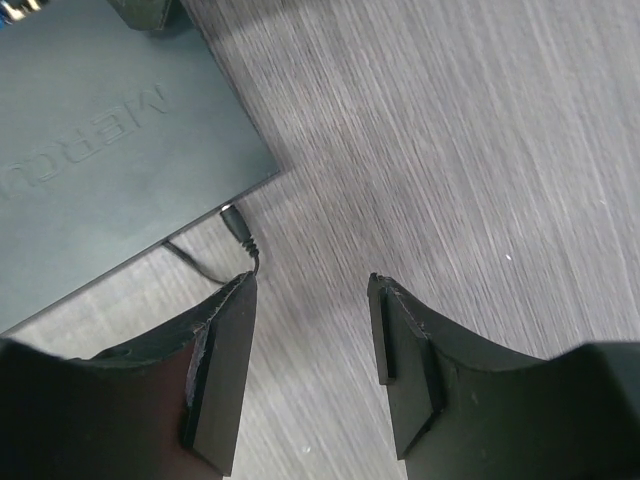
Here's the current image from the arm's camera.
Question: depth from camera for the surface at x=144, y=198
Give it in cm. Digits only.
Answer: 16.1

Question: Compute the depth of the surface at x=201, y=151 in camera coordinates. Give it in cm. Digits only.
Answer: 16.3

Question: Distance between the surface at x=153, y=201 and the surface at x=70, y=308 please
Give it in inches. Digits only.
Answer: 3.0

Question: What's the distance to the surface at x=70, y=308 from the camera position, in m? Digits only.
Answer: 0.187

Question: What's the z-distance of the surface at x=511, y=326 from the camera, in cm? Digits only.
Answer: 22.1

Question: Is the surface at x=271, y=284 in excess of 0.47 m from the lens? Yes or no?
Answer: No

